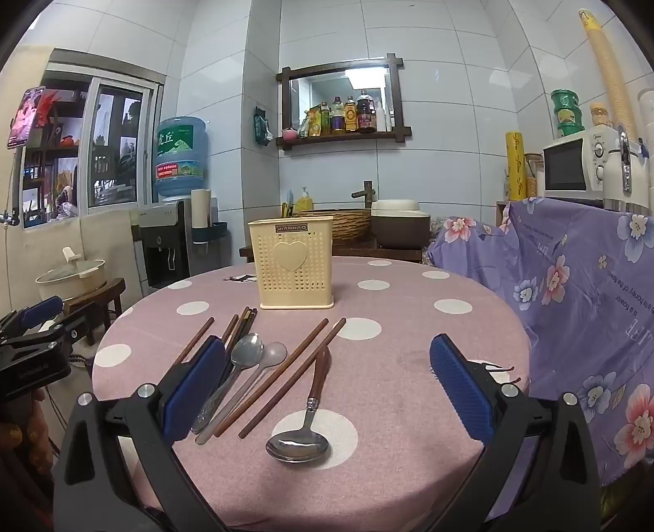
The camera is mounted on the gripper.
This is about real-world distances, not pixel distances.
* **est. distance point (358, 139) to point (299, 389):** 133.4 centimeters
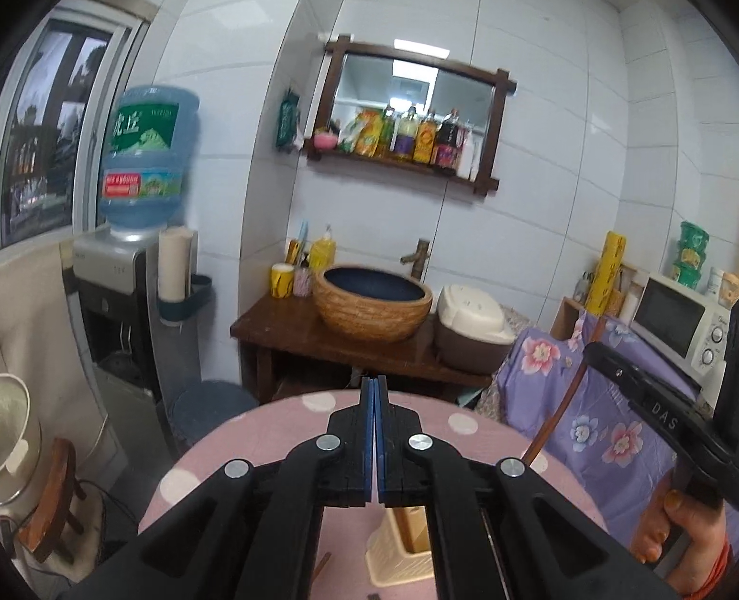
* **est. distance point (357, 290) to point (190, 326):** 59.8 centimeters
